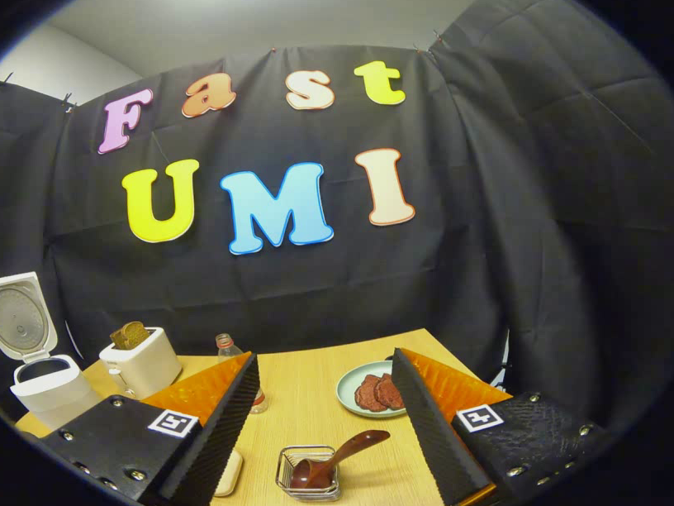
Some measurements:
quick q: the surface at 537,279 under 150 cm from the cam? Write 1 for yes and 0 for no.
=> 1
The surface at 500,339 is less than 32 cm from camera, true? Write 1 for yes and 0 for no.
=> 0
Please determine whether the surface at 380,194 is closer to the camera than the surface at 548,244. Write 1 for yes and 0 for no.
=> 0
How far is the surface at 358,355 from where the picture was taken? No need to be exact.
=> The surface at 358,355 lies at roughly 70 cm from the camera.
